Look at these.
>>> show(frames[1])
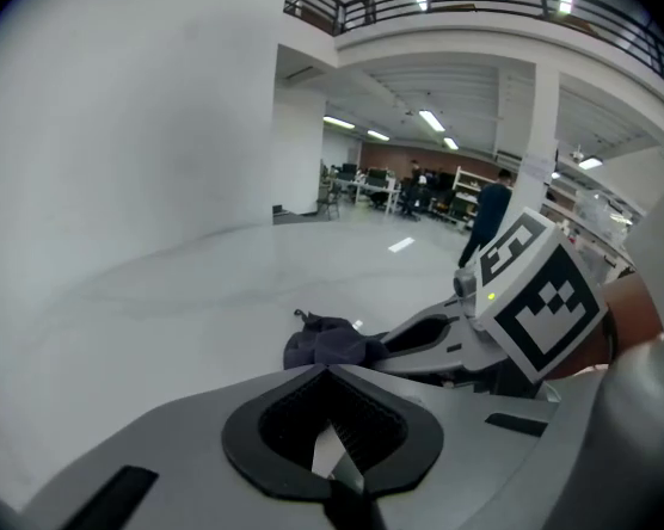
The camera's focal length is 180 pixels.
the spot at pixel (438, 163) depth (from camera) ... 4.75 m.
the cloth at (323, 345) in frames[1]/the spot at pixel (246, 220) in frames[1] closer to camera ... The cloth at (323, 345) in frames[1].
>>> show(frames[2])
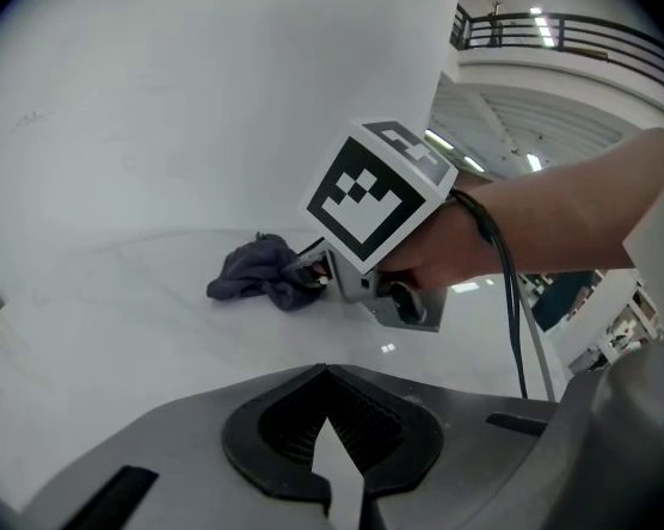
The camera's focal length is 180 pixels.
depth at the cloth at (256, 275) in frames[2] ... 0.20 m.
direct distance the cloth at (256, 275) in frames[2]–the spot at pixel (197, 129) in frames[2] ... 0.25 m.
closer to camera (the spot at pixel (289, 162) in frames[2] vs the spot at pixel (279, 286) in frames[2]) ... The spot at pixel (279, 286) in frames[2].
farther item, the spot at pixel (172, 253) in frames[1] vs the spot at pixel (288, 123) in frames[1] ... The spot at pixel (288, 123) in frames[1].
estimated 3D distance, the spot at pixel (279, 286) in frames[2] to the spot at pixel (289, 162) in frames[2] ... 0.22 m.
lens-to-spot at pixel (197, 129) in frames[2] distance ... 0.20 m.
